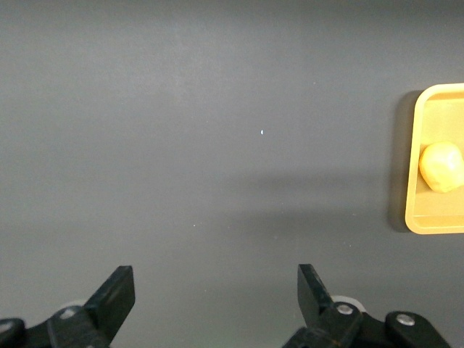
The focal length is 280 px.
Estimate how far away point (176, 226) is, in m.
0.55
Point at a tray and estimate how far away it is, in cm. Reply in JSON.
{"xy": [428, 221], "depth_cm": 52.2}
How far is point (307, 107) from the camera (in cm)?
49.4
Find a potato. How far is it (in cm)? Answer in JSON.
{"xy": [441, 165], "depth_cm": 46.2}
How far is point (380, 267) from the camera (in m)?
0.56
